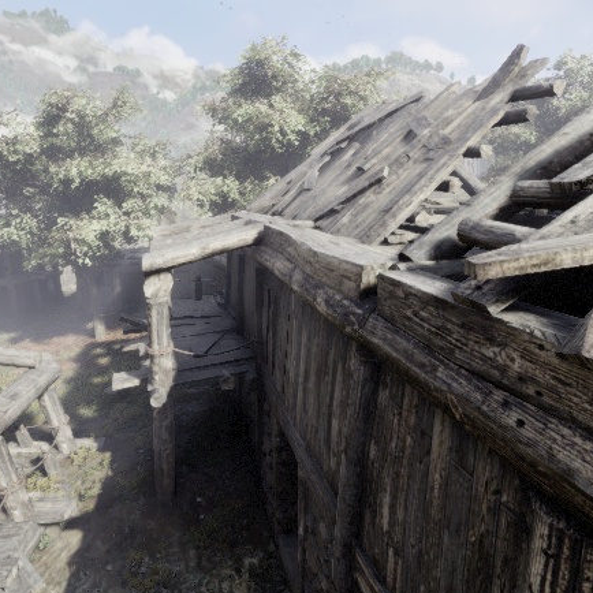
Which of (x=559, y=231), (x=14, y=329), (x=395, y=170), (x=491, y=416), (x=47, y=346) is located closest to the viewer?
(x=491, y=416)

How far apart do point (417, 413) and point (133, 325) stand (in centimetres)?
977

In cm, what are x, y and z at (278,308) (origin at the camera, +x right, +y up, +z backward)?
(-34, -20, -789)

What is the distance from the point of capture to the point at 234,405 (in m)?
13.1

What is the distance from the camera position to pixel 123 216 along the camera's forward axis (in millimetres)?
16591

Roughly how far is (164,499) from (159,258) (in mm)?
5283

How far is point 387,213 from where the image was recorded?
22.4 feet

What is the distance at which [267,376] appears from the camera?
8.64 metres

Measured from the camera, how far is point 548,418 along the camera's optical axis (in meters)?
2.31

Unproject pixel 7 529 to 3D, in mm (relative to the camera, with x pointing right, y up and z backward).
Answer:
(-5609, -4505, -8522)

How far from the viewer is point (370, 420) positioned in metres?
4.39

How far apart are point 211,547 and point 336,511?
17.8 ft

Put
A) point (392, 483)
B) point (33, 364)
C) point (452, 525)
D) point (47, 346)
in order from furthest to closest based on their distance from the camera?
point (47, 346) → point (33, 364) → point (392, 483) → point (452, 525)

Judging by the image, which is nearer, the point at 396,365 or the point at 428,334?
the point at 428,334

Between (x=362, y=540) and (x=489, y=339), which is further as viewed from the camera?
(x=362, y=540)

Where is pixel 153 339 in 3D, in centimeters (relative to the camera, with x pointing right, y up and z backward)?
(-280, -83, -853)

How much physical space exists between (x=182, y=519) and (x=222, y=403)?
4.14 metres

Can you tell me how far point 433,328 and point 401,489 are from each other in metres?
1.55

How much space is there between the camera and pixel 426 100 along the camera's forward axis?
1014 cm

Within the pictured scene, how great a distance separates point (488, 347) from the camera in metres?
2.72

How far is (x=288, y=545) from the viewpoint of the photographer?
8.02 m

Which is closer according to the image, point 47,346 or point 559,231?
point 559,231

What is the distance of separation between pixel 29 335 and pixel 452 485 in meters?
24.9
